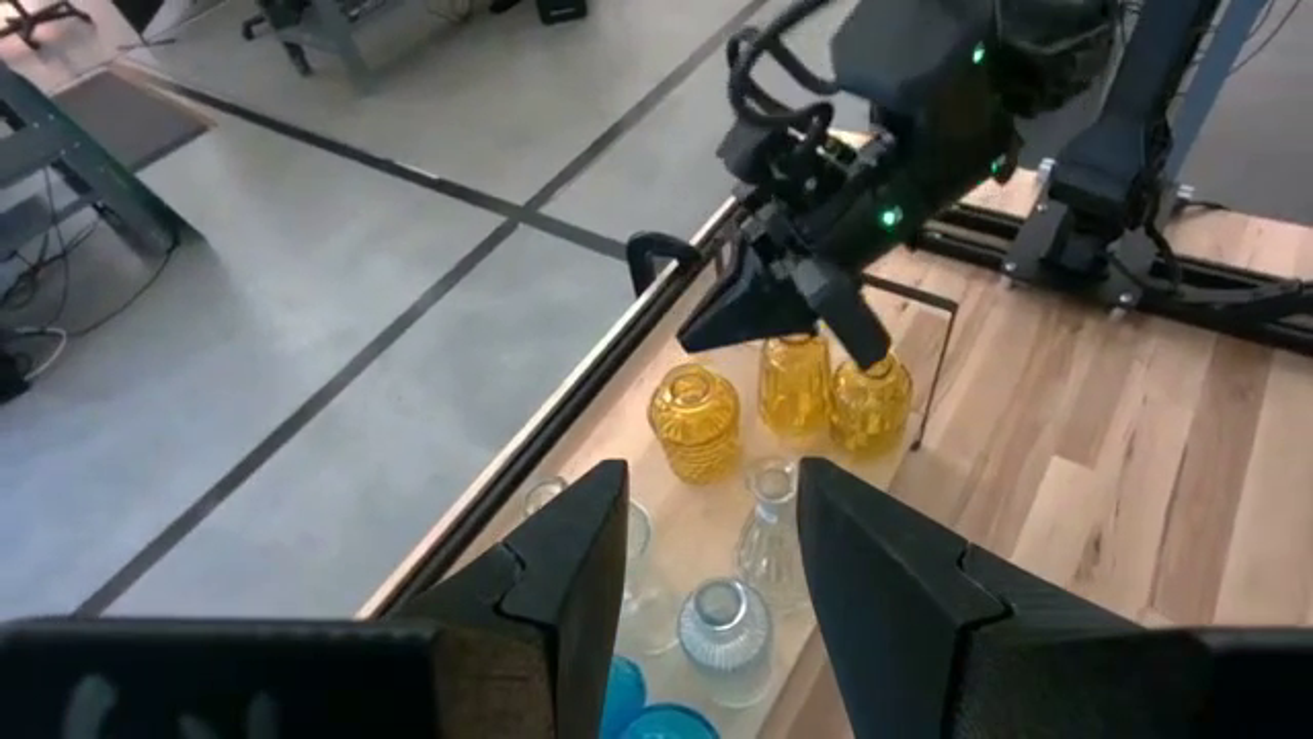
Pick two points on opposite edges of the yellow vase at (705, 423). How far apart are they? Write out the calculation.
True span ≈ 6.8 cm
Edge pixels: (651, 423), (737, 423)
Span in pixels = 737 - 651 = 86 px
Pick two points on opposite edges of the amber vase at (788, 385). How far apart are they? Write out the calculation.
True span ≈ 5.4 cm
Edge pixels: (760, 385), (827, 385)
Span in pixels = 827 - 760 = 67 px
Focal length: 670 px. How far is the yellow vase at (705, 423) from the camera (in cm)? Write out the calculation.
Depth = focal length × true span / span in pixels = 670 × 6.8 / 86 = 53.0 cm
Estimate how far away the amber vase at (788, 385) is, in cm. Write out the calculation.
Depth = focal length × true span / span in pixels = 670 × 5.4 / 67 = 54.0 cm
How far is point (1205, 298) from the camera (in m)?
0.620
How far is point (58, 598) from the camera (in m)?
1.664
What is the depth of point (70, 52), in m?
4.092
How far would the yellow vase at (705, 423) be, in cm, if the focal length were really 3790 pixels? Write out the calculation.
Depth = focal length × true span / span in pixels = 3790 × 6.8 / 86 = 299.7 cm
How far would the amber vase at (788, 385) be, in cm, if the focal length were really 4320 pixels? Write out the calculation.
Depth = focal length × true span / span in pixels = 4320 × 5.4 / 67 = 348.2 cm
